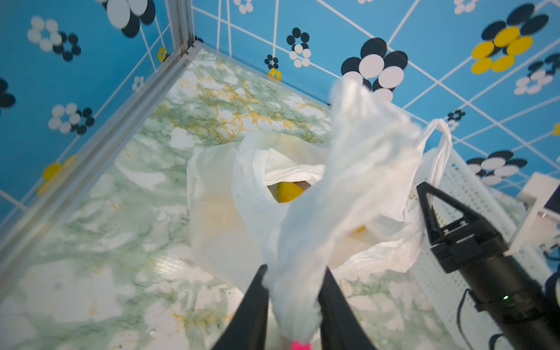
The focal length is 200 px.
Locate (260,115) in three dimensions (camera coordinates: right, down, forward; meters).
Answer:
(-0.073, -0.102, 0.453)

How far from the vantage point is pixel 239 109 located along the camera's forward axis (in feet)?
1.447

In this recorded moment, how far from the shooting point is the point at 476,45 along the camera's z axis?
15.23 inches

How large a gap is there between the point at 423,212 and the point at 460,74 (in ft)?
1.152

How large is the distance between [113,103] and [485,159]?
972 millimetres

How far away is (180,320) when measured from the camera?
267 millimetres

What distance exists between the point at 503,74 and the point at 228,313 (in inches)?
26.62

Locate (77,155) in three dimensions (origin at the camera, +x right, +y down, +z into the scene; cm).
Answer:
(-37.3, -1.1, 33.9)

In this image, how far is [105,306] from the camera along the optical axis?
249 mm

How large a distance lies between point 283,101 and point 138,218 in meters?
0.367

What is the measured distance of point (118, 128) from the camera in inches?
14.16

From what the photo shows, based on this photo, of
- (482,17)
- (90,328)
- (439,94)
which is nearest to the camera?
(90,328)

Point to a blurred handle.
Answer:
[363, 152]

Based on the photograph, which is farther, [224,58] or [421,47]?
[224,58]

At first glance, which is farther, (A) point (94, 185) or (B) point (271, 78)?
(B) point (271, 78)

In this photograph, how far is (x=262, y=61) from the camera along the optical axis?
1.691 feet

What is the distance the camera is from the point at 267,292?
2.94 inches

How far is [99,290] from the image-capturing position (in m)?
0.253
